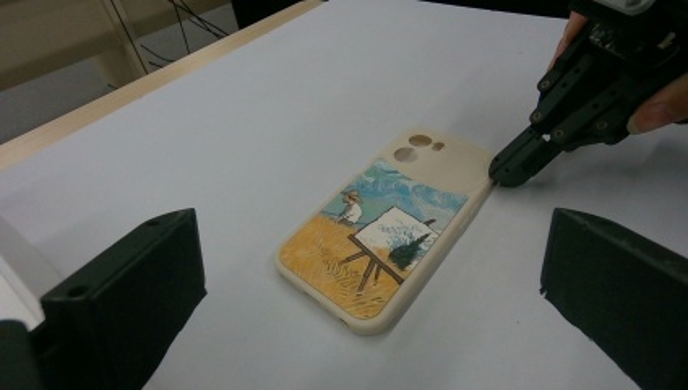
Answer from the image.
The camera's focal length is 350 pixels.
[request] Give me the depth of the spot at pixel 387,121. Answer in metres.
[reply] Close to 0.324 metres.
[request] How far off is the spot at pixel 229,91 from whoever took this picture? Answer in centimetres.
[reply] 38.3 centimetres, roughly.
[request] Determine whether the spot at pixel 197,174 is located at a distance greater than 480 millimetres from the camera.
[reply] no
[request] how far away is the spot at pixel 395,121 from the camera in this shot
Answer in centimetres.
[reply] Somewhere near 32.4 centimetres.
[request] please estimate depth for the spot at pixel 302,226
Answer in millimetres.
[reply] I'd say 226 millimetres.
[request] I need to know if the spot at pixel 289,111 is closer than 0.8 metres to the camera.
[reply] yes
